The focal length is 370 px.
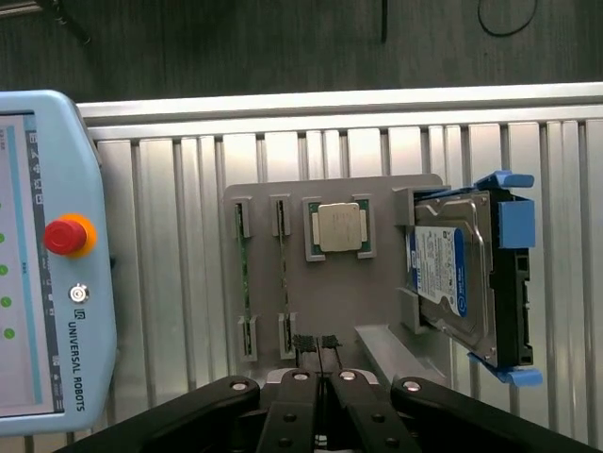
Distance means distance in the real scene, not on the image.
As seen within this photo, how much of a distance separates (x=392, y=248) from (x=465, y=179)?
0.10 metres

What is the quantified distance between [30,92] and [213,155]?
0.513 feet

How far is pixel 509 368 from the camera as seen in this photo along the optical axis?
20.8 cm

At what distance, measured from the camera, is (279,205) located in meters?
0.33

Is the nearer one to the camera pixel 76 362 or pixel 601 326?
pixel 76 362

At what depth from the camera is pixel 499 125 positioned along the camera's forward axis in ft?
1.21

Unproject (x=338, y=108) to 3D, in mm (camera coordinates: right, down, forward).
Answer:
(37, -119, 359)

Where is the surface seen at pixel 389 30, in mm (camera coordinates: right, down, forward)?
(296, -665, 1225)

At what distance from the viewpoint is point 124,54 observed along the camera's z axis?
46.57 inches

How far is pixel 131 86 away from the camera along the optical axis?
46.57 inches

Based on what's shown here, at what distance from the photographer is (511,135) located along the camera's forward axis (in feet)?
1.20

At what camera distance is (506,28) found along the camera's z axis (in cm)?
125.0

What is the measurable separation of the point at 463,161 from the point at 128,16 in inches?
49.29

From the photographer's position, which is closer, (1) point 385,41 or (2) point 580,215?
(2) point 580,215

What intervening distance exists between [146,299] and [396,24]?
4.078 ft

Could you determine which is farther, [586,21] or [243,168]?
[586,21]

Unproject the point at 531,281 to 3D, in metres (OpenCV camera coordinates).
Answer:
(0.231, 0.051, 0.367)

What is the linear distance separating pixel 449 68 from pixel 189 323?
1241mm

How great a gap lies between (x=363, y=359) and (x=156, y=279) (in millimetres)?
212

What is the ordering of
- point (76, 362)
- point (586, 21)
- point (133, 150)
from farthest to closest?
point (586, 21)
point (133, 150)
point (76, 362)

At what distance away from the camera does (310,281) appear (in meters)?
0.35

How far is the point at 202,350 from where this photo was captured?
358 mm

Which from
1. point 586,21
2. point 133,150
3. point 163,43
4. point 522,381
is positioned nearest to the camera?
point 522,381
